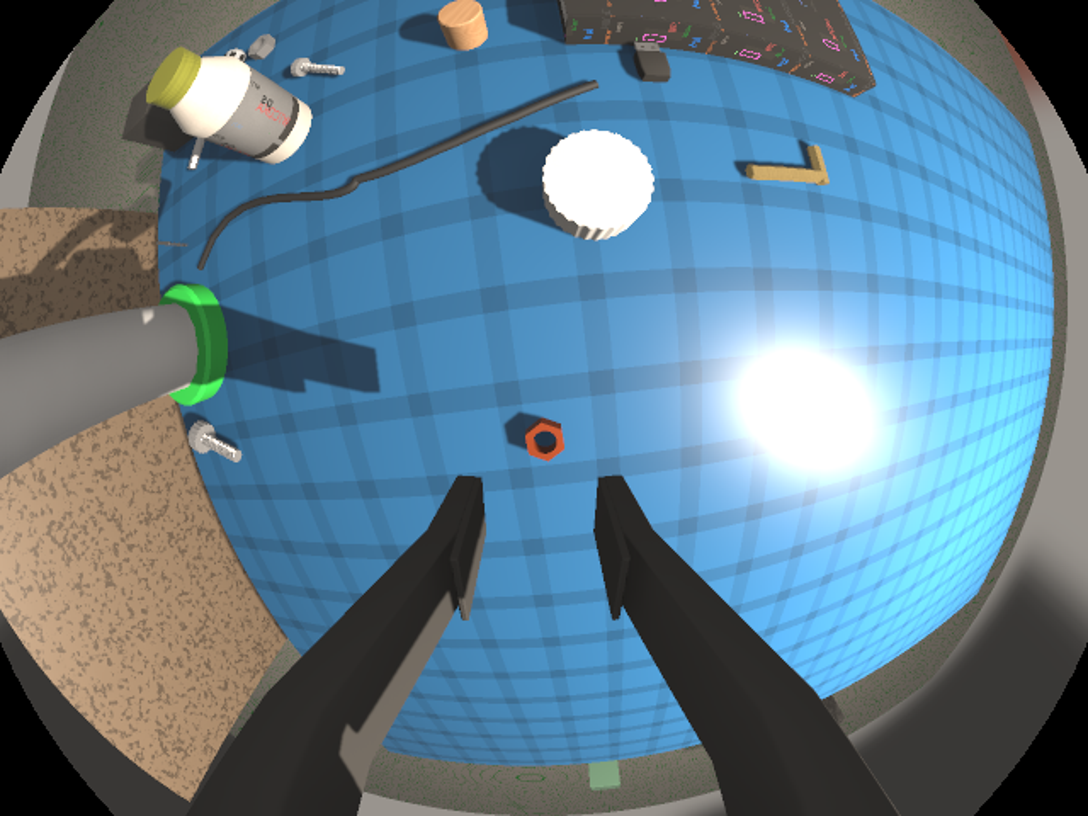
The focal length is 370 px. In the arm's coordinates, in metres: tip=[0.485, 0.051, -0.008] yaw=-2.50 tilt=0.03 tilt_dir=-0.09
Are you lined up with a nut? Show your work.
Nut: pixel (541, 449)
Where the gripper would land: (543, 425)
Gap right in the picture: about -0.001 m
Gap up in the picture: about -0.015 m
Picture right, in the arm's axes = (cos(yaw), sin(yaw)) = (cos(-2.50), sin(-2.50)) = (-0.801, -0.598)
Picture up, in the arm's axes = (-sin(yaw), cos(yaw)) = (0.598, -0.801)
Move = gap right * picture right + gap up * picture up = -0.001 * (-0.801, -0.598) + (-0.015) * (0.598, -0.801) = (-0.008, 0.013) m
New position = tip + move = (0.485, 0.051) + (-0.008, 0.013) = (0.477, 0.064) m
Length of the move = sqrt((-0.008)^2 + 0.013^2) = 0.015 m
Lined up (within 0.02 m)? 0.015 < 0.02, so yes
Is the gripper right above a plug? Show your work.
Plug: pixel (651, 62)
Where the gripper would land: (543, 425)
Gap right in the picture: about 0.058 m
Gap up in the picture: about 0.208 m
Picture right, in the arm's axes = (cos(yaw), sin(yaw)) = (cos(-2.50), sin(-2.50)) = (-0.801, -0.598)
Picture up, in the arm's axes = (-sin(yaw), cos(yaw)) = (0.598, -0.801)
Move = gap right * picture right + gap up * picture up = 0.058 * (-0.801, -0.598) + 0.208 * (0.598, -0.801) = (0.078, -0.201) m
New position = tip + move = (0.485, 0.051) + (0.078, -0.201) = (0.563, -0.150) m
Length of the move = sqrt(0.078^2 + (-0.201)^2) = 0.216 m
Lined up (within 0.02 m)? 0.216 >= 0.02, so no
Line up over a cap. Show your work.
Cap: pixel (595, 184)
Where the gripper would land: (543, 425)
Gap right in the picture: about 0.022 m
Gap up in the picture: about 0.117 m
Picture right, in the arm's axes = (cos(yaw), sin(yaw)) = (cos(-2.50), sin(-2.50)) = (-0.801, -0.598)
Picture up, in the arm's axes = (-sin(yaw), cos(yaw)) = (0.598, -0.801)
Move = gap right * picture right + gap up * picture up = 0.022 * (-0.801, -0.598) + 0.117 * (0.598, -0.801) = (0.052, -0.107) m
New position = tip + move = (0.485, 0.051) + (0.052, -0.107) = (0.537, -0.056) m
Length of the move = sqrt(0.052^2 + (-0.107)^2) = 0.119 m
Lined up already (within 0.02 m)? 0.119 >= 0.02, so no
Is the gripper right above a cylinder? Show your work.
Cylinder: pixel (463, 24)
Where the gripper would land: (543, 425)
Gap right in the picture: about -0.044 m
Gap up in the picture: about 0.222 m
Picture right, in the arm's axes = (cos(yaw), sin(yaw)) = (cos(-2.50), sin(-2.50)) = (-0.801, -0.598)
Picture up, in the arm's axes = (-sin(yaw), cos(yaw)) = (0.598, -0.801)
Move = gap right * picture right + gap up * picture up = -0.044 * (-0.801, -0.598) + 0.222 * (0.598, -0.801) = (0.168, -0.152) m
New position = tip + move = (0.485, 0.051) + (0.168, -0.152) = (0.653, -0.101) m
Length of the move = sqrt(0.168^2 + (-0.152)^2) = 0.227 m
Lined up (within 0.02 m)? 0.227 >= 0.02, so no
